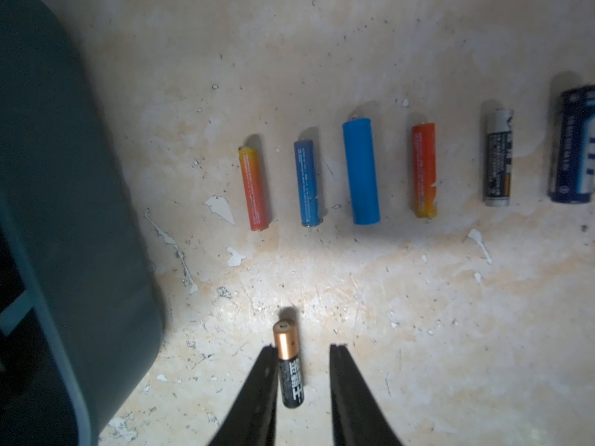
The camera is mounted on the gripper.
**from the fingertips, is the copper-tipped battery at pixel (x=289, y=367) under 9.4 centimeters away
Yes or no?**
Yes.

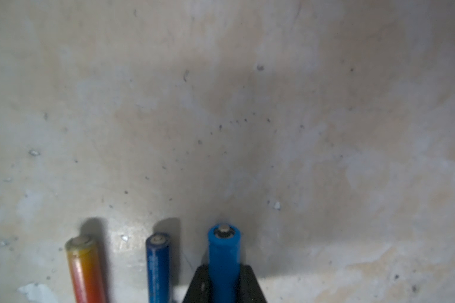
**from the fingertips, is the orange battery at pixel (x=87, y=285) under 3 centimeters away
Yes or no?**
No.

